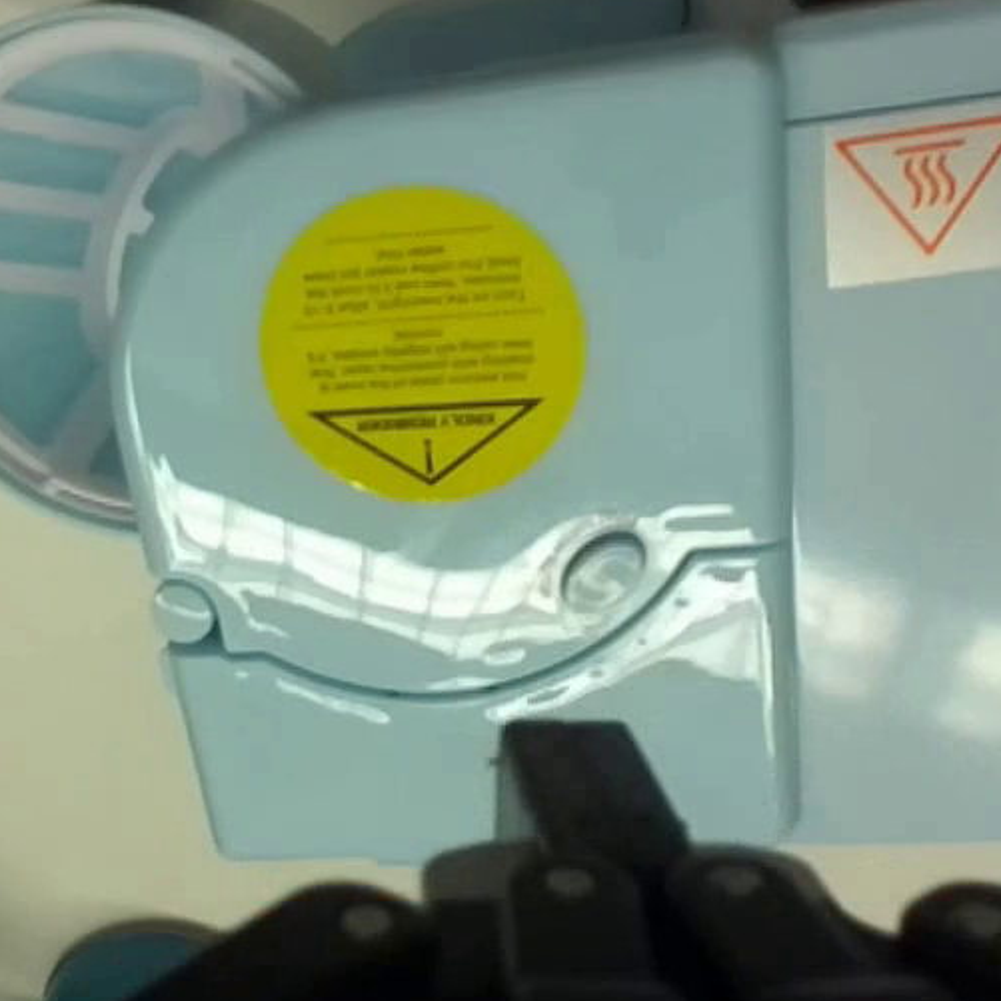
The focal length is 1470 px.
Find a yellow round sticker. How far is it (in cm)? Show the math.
Position in the image: (418, 302)
Edge pixels: (260, 344), (584, 344)
Span in the image = 584 − 260 = 324 px
Real span ≈ 6.3 cm
Depth = focal length × real span / span in the image = 1470 × 6.3 / 324 = 28.6 cm
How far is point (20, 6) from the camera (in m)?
0.475
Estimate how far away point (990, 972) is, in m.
0.115
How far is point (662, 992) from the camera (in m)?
0.104
